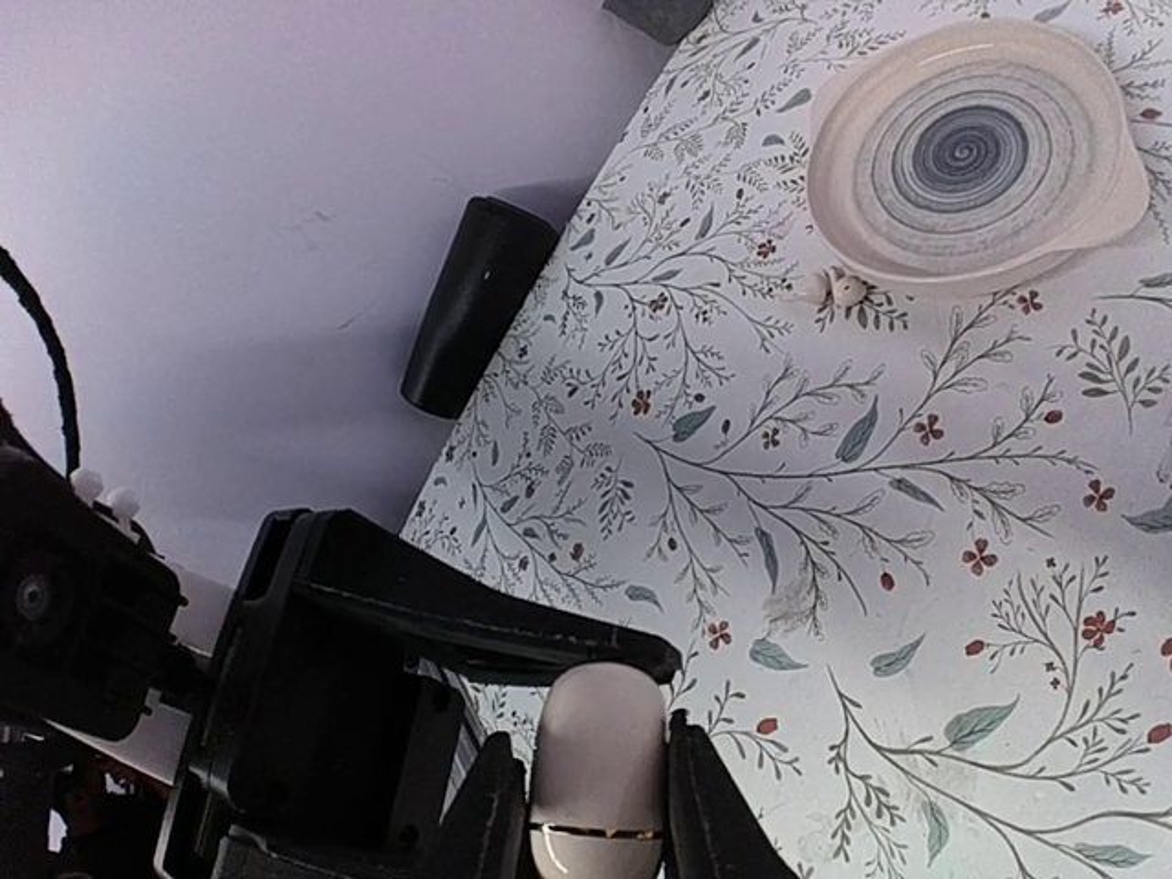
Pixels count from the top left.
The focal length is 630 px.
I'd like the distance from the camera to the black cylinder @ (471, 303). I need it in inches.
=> 22.2
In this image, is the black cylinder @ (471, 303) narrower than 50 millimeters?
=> No
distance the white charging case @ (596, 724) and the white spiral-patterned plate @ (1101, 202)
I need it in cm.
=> 28.5
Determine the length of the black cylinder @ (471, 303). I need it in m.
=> 0.213
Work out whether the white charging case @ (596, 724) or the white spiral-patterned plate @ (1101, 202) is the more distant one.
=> white spiral-patterned plate
